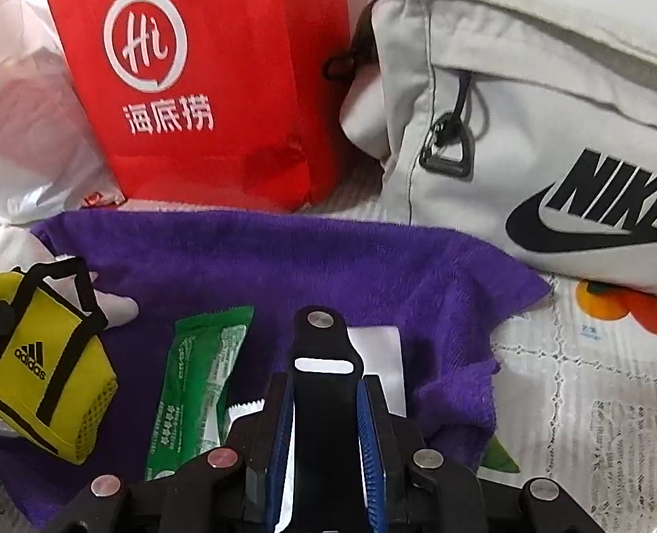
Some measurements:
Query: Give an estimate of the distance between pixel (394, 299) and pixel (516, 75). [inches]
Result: Looks like 5.7in.
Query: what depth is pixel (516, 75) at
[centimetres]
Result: Its depth is about 17.1cm.
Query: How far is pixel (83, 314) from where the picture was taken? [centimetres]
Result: I'd estimate 17.0cm.
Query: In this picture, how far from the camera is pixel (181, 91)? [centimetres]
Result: Estimated at 24.4cm.
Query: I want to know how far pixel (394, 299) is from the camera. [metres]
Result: That's 0.212m.
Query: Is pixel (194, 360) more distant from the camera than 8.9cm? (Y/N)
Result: Y
